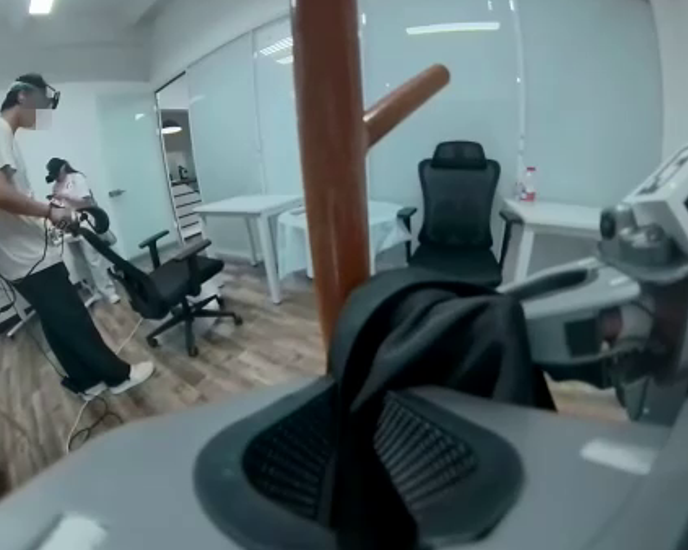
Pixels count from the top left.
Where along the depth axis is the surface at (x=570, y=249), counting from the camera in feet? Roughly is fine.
4 feet
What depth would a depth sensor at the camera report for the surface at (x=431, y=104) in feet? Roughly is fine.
5 feet
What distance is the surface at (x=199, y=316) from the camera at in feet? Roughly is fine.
5 feet
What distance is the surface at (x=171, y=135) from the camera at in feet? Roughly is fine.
10 feet
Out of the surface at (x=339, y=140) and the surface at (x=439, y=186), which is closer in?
the surface at (x=339, y=140)
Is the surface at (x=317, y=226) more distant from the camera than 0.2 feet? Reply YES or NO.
YES
